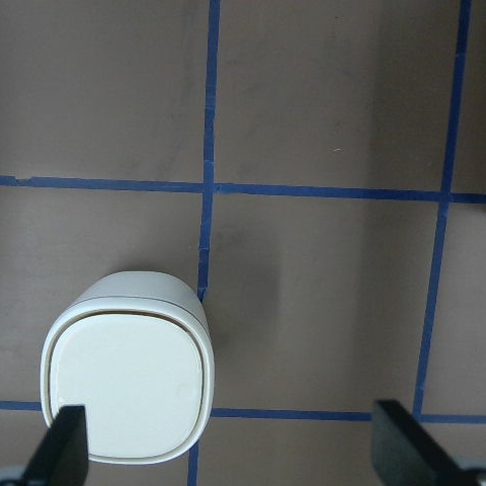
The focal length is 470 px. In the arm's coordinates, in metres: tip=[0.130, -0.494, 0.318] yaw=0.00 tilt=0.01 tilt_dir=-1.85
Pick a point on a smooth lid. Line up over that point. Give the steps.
Smooth lid: at (132, 367)
Where the gripper would land: (205, 269)
Error right in the image ≈ -0.057 m
Error up in the image ≈ -0.050 m
Image right, in the arm's axes = (cos(yaw), sin(yaw)) = (cos(0.00), sin(0.00)) = (1.000, 0.000)
Image up, in the arm's axes = (-sin(yaw), cos(yaw)) = (0.000, 1.000)
Move = error right × image right + error up × image up = -0.057 × (1.000, 0.000) + (-0.050) × (0.000, 1.000) = (-0.057, -0.050) m
Goal = tip + move = (0.130, -0.494) + (-0.057, -0.050) = (0.073, -0.544) m
Length of the move = √((-0.057)² + (-0.050)²) = 0.076 m
Lined up already (within 0.02 m)? 0.076 ≥ 0.02, so no
